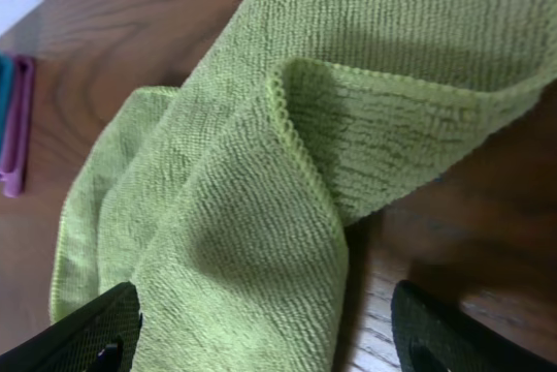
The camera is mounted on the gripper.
**Suppose a robot must pull the purple cloth @ (11, 165), not push it, so it lines up with the image centre. Which side of the purple cloth @ (11, 165) should the gripper hold, left or right?**
Right.

**Should the camera swing right or left to carry the purple cloth @ (11, 165) away from the centre of the view?**
Right.

